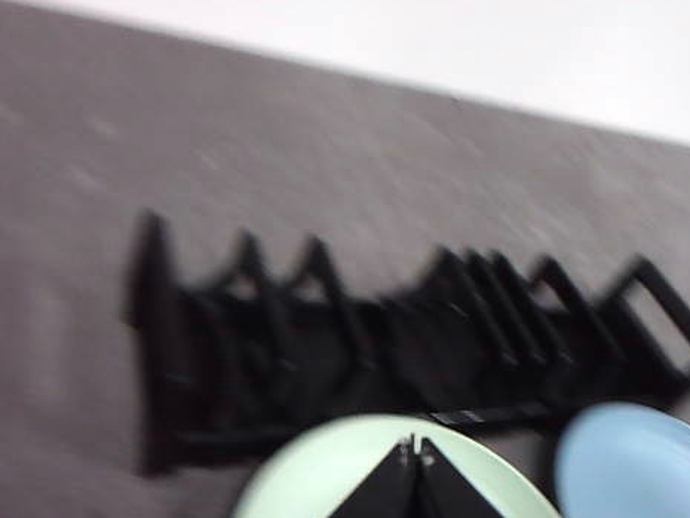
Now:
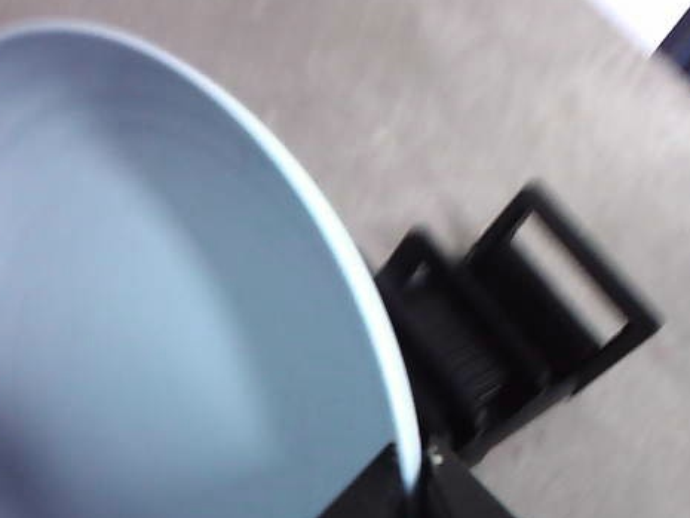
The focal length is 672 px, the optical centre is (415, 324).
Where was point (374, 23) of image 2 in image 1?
[553, 171]
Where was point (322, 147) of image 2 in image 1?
[497, 233]
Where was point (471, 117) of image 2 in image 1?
[618, 240]
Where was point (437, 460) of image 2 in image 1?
on the gripper
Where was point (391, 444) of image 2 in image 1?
on the gripper
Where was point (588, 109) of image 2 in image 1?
out of view
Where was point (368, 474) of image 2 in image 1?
on the gripper
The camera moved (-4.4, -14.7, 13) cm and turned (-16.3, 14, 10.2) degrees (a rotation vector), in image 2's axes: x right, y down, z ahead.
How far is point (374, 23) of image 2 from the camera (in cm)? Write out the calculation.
Same point in image 1: (553, 171)
Lens distortion: small
Corrected for the turn = (553, 171) rotated by (16.3, -14, -10.2) degrees = (342, -56)
Disparity in y = -56 - 23 = -79 px
Pixels from centre = -56 - 324 = -380 px
Depth = (focal length · move down - pixels from centre · move ahead) / disparity = (672 · (-14.7) - (-380) · 13) / (-79) = (-9878.4 - (-4940)) / (-79) = -4938.4 / (-79) = 62.5 cm
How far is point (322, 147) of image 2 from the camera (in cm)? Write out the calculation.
Same point in image 1: (497, 233)
Lens distortion: small
Corrected for the turn = (497, 233) rotated by (16.3, -14, -10.2) degrees = (294, 25)
Disparity in y = 25 - 147 = -122 px
Pixels from centre = 25 - 324 = -299 px
Depth = (focal length · move down - pixels from centre · move ahead) / disparity = (672 · (-14.7) - (-299) · 13) / (-122) = (-9878.4 - (-3887)) / (-122) = -5991.4 / (-122) = 49.1 cm
